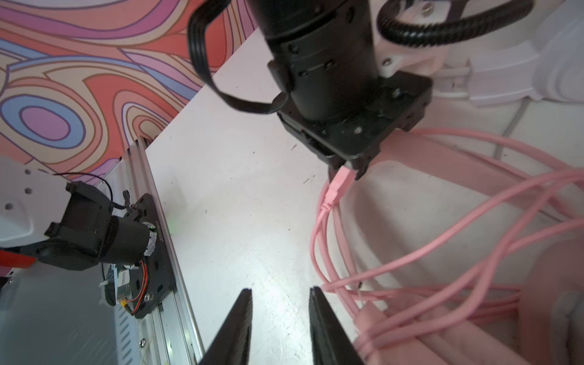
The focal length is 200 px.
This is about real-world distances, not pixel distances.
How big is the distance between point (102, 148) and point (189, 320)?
1.562 ft

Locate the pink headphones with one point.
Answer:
[553, 277]

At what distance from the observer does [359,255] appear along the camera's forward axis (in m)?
0.204

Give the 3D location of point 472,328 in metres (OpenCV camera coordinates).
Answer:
(0.085, 0.061, 0.090)

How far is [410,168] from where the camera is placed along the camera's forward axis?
0.705ft

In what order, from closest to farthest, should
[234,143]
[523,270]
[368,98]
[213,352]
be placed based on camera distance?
[213,352] → [368,98] → [523,270] → [234,143]

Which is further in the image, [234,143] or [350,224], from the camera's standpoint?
[234,143]

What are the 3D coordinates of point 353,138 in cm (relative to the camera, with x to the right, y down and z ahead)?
(4.4, -2.5, 12.4)

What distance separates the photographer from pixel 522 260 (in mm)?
155

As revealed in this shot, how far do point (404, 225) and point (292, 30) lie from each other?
0.186 meters

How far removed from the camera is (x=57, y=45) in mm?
381

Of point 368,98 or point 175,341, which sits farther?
point 175,341

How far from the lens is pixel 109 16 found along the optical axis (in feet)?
1.307

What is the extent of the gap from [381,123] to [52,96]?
60.8 centimetres

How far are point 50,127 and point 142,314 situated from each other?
17.12 inches

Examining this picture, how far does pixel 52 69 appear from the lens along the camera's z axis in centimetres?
39.3

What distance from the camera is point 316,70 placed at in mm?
108

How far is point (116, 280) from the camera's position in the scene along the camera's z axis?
33.5 centimetres
